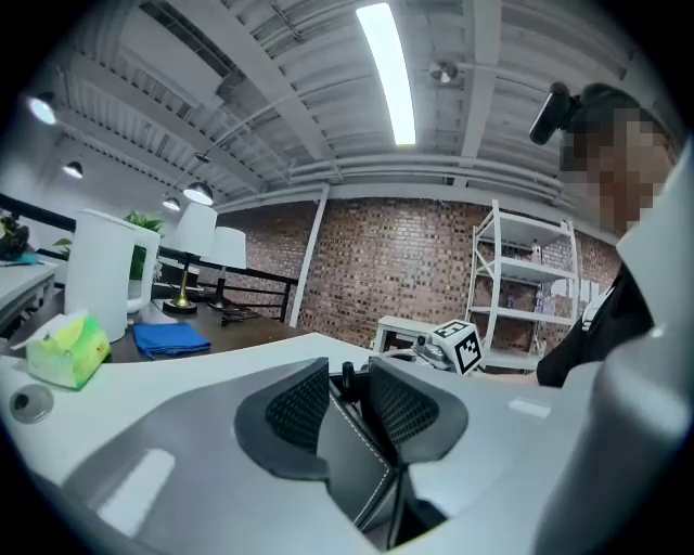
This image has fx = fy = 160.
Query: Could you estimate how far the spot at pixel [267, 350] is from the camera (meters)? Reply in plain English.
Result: Seen from the camera, the spot at pixel [267, 350] lies at a depth of 0.372 m.
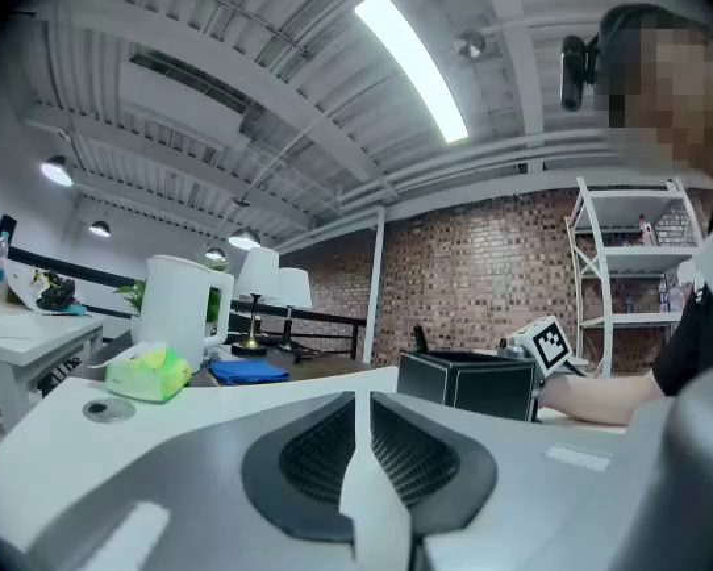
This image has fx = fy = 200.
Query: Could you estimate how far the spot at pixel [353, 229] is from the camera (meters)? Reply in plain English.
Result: Seen from the camera, the spot at pixel [353, 229] lies at a depth of 3.181 m.
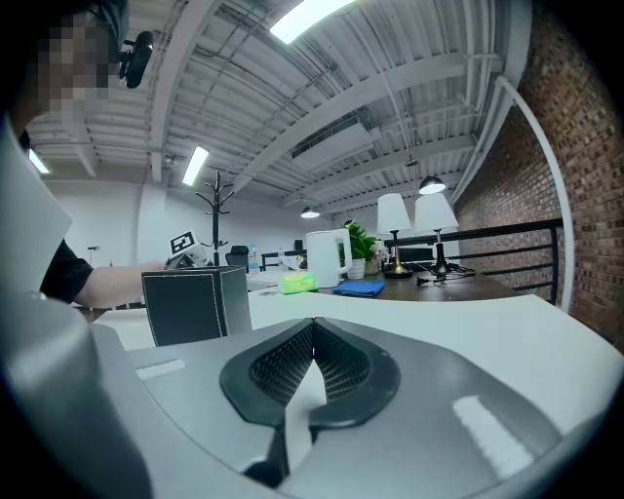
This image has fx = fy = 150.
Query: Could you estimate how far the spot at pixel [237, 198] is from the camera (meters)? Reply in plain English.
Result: Seen from the camera, the spot at pixel [237, 198] lies at a depth of 3.530 m.
